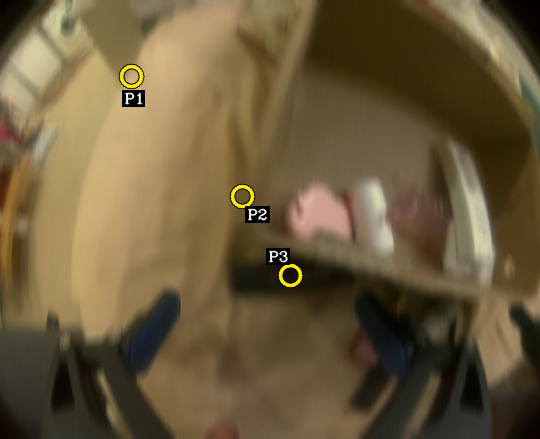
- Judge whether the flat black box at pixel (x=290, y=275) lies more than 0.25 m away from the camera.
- No
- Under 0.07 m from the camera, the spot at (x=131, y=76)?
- No
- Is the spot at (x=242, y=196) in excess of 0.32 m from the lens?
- No
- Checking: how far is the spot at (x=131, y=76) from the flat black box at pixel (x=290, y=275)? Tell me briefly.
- Roughly 0.281 m in a straight line.
